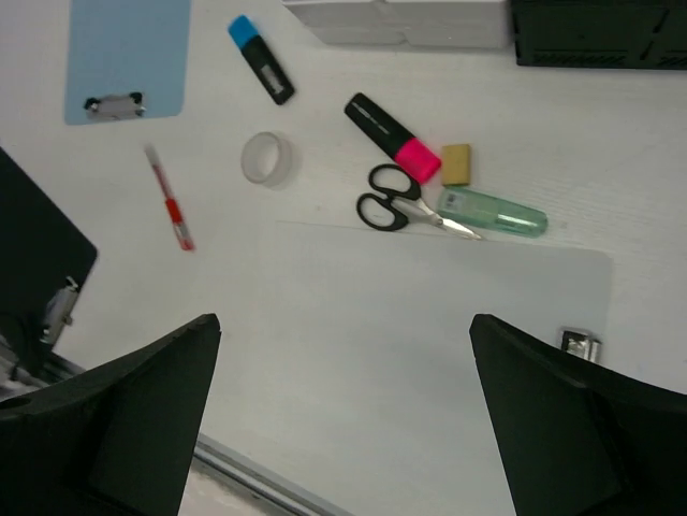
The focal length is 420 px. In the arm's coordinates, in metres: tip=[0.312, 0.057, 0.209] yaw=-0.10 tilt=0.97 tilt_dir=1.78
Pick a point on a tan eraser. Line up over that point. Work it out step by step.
Tan eraser: at (454, 155)
Going straight down, the gripper lands at: (455, 303)
Gap right in the image ≈ 0.005 m
Gap up in the image ≈ 0.121 m
Image right, in the arm's axes = (cos(yaw), sin(yaw)) = (cos(-0.10), sin(-0.10)) = (0.995, -0.100)
Image up, in the arm's axes = (-sin(yaw), cos(yaw)) = (0.100, 0.995)
Move = gap right * image right + gap up * image up = 0.005 * (0.995, -0.100) + 0.121 * (0.100, 0.995) = (0.017, 0.120) m
New position = tip + move = (0.312, 0.057) + (0.017, 0.120) = (0.329, 0.177) m
Length of the move = sqrt(0.017^2 + 0.120^2) = 0.121 m
Already lined up (within 0.02 m)? 0.121 >= 0.02, so no
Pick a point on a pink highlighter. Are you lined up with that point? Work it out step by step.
Pink highlighter: at (376, 123)
Going straight down, the gripper lands at: (455, 303)
Gap right in the image ≈ -0.061 m
Gap up in the image ≈ 0.158 m
Image right, in the arm's axes = (cos(yaw), sin(yaw)) = (cos(-0.10), sin(-0.10)) = (0.995, -0.100)
Image up, in the arm's axes = (-sin(yaw), cos(yaw)) = (0.100, 0.995)
Move = gap right * image right + gap up * image up = -0.061 * (0.995, -0.100) + 0.158 * (0.100, 0.995) = (-0.045, 0.163) m
New position = tip + move = (0.312, 0.057) + (-0.045, 0.163) = (0.267, 0.220) m
Length of the move = sqrt((-0.045)^2 + 0.163^2) = 0.169 m
Lined up (within 0.02 m)? 0.169 >= 0.02, so no
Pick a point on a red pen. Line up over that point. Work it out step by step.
Red pen: at (179, 226)
Going straight down, the gripper lands at: (455, 303)
Gap right in the image ≈ -0.304 m
Gap up in the image ≈ 0.084 m
Image right, in the arm's axes = (cos(yaw), sin(yaw)) = (cos(-0.10), sin(-0.10)) = (0.995, -0.100)
Image up, in the arm's axes = (-sin(yaw), cos(yaw)) = (0.100, 0.995)
Move = gap right * image right + gap up * image up = -0.304 * (0.995, -0.100) + 0.084 * (0.100, 0.995) = (-0.294, 0.114) m
New position = tip + move = (0.312, 0.057) + (-0.294, 0.114) = (0.018, 0.171) m
Length of the move = sqrt((-0.294)^2 + 0.114^2) = 0.315 m
Already lined up (within 0.02 m)? 0.315 >= 0.02, so no
